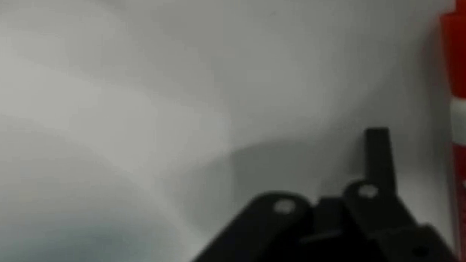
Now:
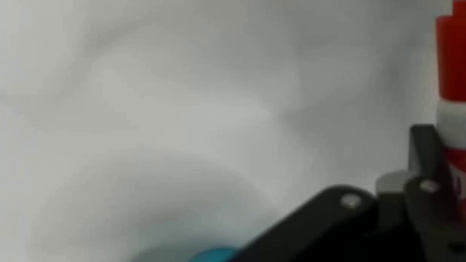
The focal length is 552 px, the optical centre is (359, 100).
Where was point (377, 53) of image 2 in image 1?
[399, 37]
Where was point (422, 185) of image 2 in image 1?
on the gripper
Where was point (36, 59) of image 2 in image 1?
out of view
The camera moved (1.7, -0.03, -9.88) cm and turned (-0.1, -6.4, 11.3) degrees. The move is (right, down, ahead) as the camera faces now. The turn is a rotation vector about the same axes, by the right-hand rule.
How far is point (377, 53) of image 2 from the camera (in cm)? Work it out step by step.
Same point in image 1: (399, 37)
Lens distortion: small
With the camera's turn undone = (399, 37) rotated by (0.1, 6.4, -11.3) degrees = (448, 22)
Parallax in x = 448 - 377 = 71 px
Pixels from centre = 448 - 359 = 89 px
Depth = (focal length * move right - pixels from centre * move ahead) / parallax = (552 * 1.7 - 89 * (-9.88)) / 71 = (938.4 - (-879.32)) / 71 = 1817.72 / 71 = 25.6 cm
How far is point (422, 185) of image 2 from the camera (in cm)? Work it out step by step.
Same point in image 1: it moves with the camera, so can't triangulate
Estimated depth ~ 12.8 cm
